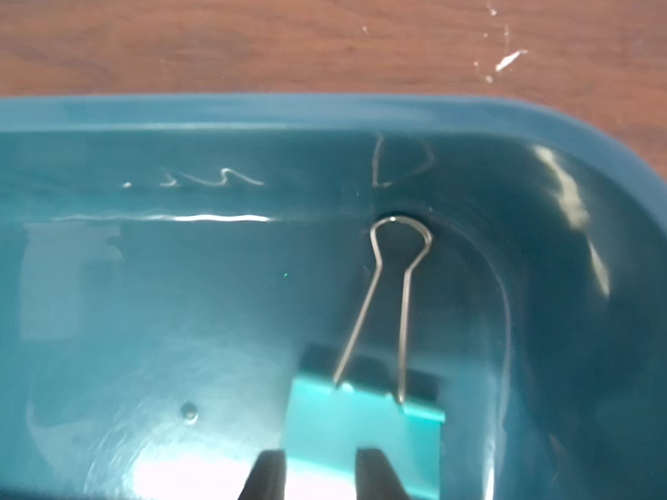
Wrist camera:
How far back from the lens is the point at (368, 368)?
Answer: Around 135 mm.
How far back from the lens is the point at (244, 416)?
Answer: Around 134 mm.
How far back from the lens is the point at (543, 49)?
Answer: Around 142 mm.
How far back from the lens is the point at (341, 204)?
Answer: Around 127 mm.
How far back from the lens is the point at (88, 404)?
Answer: Around 130 mm.
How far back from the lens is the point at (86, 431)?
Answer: Around 130 mm.
